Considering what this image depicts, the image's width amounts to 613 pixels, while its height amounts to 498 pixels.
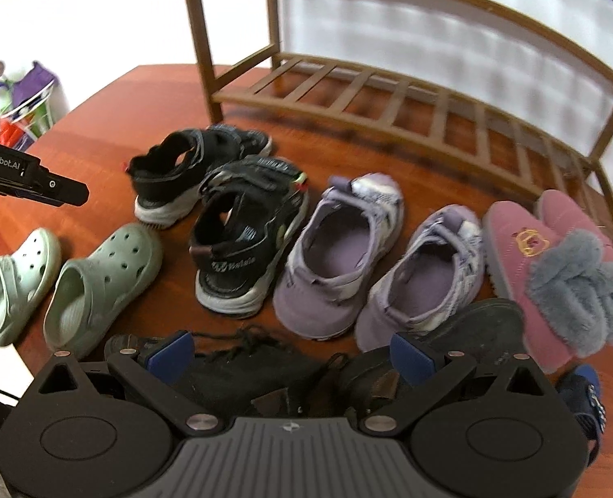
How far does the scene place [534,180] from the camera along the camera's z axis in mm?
394

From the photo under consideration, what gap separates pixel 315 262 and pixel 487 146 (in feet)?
1.036

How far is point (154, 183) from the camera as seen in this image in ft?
0.888

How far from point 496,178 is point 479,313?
212mm

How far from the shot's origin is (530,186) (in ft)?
1.004

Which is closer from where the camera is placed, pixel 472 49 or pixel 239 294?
pixel 239 294

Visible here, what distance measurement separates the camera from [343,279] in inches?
8.15

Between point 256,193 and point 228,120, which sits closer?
point 256,193

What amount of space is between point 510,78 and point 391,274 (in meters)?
0.465

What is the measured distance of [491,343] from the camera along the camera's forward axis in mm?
180

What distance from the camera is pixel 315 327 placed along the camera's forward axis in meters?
0.237

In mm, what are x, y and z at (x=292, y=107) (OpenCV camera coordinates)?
(-17, -191, 377)

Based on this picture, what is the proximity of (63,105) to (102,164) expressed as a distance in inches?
47.31

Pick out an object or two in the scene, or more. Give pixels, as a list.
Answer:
- empty brown shoe rack (383, 98)
- blue shoe (587, 395)

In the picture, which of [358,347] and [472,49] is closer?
[358,347]

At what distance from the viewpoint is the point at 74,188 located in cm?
17.4

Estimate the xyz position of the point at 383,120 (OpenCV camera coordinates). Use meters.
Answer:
(0.104, -0.173, 0.371)

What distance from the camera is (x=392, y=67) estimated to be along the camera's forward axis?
476 mm
